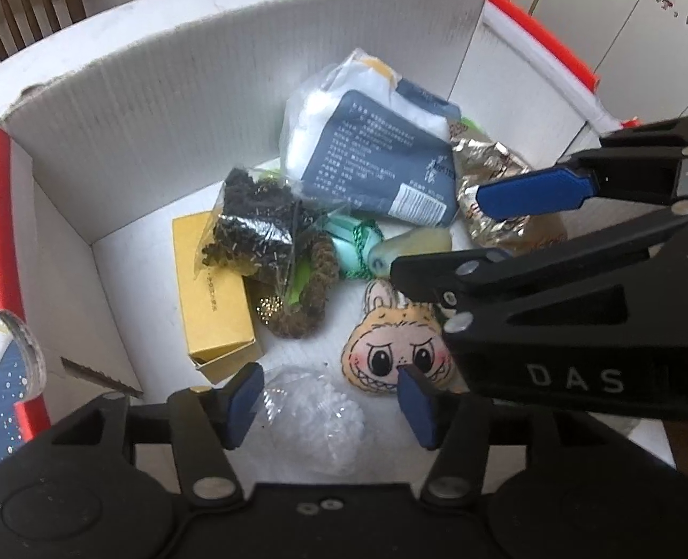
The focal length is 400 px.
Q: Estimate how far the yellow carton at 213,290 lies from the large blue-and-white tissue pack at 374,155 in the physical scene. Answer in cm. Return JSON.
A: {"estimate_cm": 10}
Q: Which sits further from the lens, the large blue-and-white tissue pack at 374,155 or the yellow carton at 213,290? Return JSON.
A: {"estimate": "large blue-and-white tissue pack"}
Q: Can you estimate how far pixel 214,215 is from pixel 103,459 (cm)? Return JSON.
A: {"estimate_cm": 13}
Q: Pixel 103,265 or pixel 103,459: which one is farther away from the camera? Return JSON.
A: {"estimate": "pixel 103,265"}
